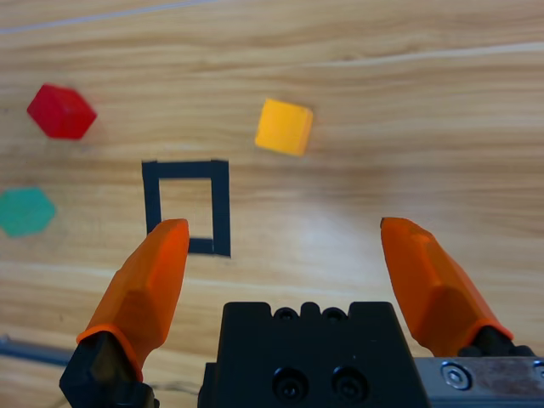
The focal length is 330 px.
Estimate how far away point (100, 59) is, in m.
0.360
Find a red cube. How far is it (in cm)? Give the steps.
Position in the image: (60, 111)
Edges: (45, 135), (76, 92)
Apparent span = √((76 - 45)² + (135 - 92)²) = 53 px
Real span ≈ 5.9 cm
Depth = focal length · real span / apparent span = 330 · 5.9 / 53 = 36.7 cm
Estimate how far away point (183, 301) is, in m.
0.377
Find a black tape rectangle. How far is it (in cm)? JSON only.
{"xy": [219, 204], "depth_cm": 34.8}
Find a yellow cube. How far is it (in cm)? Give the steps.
Position in the image: (284, 127)
Edges: (279, 151), (289, 104)
Apparent span = √((289 - 279)² + (151 - 104)²) = 48 px
Real span ≈ 4.0 cm
Depth = focal length · real span / apparent span = 330 · 4.0 / 48 = 27.5 cm
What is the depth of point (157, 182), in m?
0.363
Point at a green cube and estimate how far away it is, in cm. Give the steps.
Position in the image: (25, 211)
Edges: (28, 188), (28, 235)
Apparent span = 235 - 188 = 47 px
Real span ≈ 5.6 cm
Depth = focal length · real span / apparent span = 330 · 5.6 / 47 = 39.3 cm
